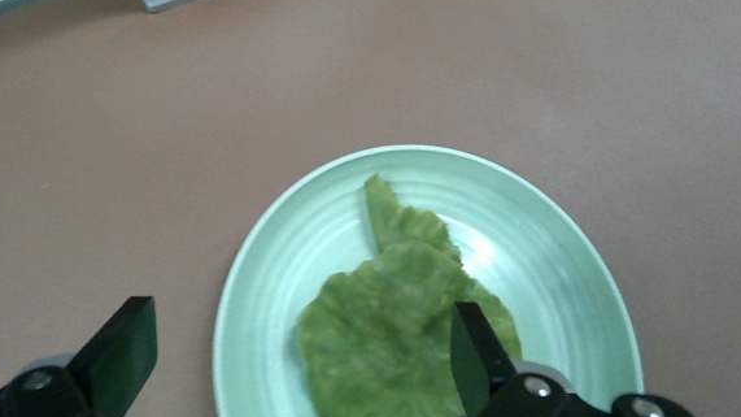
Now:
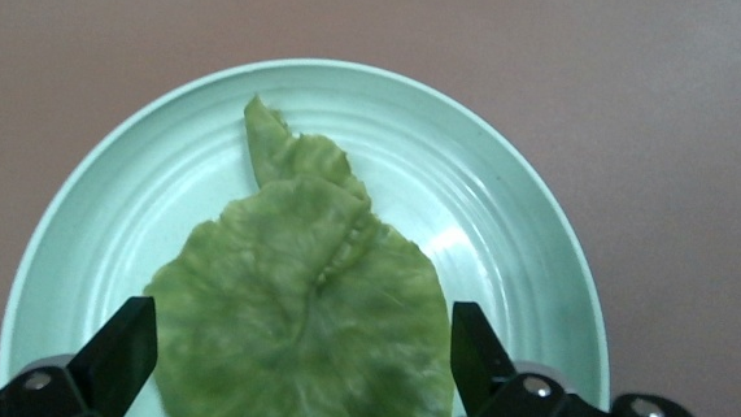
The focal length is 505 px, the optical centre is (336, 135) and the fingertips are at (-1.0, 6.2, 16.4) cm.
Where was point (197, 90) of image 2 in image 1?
[330, 170]
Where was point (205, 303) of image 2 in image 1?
[345, 337]
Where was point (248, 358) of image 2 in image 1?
[377, 380]
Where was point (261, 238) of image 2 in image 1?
[386, 290]
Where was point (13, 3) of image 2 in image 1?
[172, 78]
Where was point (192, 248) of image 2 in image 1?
[328, 292]
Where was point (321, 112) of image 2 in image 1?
[421, 183]
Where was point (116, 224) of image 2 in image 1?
[275, 272]
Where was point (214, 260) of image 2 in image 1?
[347, 303]
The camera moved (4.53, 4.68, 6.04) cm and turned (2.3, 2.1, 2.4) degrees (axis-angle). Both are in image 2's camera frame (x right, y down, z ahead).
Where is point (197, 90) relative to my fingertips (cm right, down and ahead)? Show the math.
In image 1: (330, 170)
Lens distortion: small
With the camera's turn undone = (330, 170) rotated by (-2.3, -2.1, -2.4) degrees = (313, 191)
Parallax in x = 313 - 197 = 116 px
Pixels from centre = 313 - 336 = -23 px
Depth = (focal length * move right - pixels from centre * move ahead) / parallax = (505 * 4.53 - (-23) * 6.04) / 116 = (2287.65 - (-138.92)) / 116 = 2426.57 / 116 = 20.9 cm
Right of the camera = (x - centre x) * depth / focal length = (197 - 336) * 20.9 / 505 = -5.8 cm
Down from the camera = (y - centre y) * depth / focal length = (90 - 135) * 20.9 / 505 = -1.9 cm
Offset = (right, down, depth) - fingertips = (-5.8, -1.9, 20.9) - (-1.0, 6.2, 16.4) = (-4.8, -8.1, 4.5) cm
Between the fingers? no
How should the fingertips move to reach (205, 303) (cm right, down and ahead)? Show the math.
In image 1: (345, 337)
Lens distortion: small
With the camera's turn undone = (345, 337) rotated by (-2.3, -2.1, -2.4) degrees = (336, 361)
Parallax in x = 336 - 205 = 131 px
Pixels from centre = 336 - 336 = 0 px
Depth = (focal length * move right - pixels from centre * move ahead) / parallax = (505 * 4.53 - 0 * 6.04) / 131 = (2287.65 - 0) / 131 = 2287.65 / 131 = 17.5 cm
Right of the camera = (x - centre x) * depth / focal length = (205 - 336) * 17.5 / 505 = -4.5 cm
Down from the camera = (y - centre y) * depth / focal length = (303 - 135) * 17.5 / 505 = 5.8 cm
Offset = (right, down, depth) - fingertips = (-4.5, 5.8, 17.5) - (-1.0, 6.2, 16.4) = (-3.5, -0.4, 1.1) cm
Between the fingers? maybe
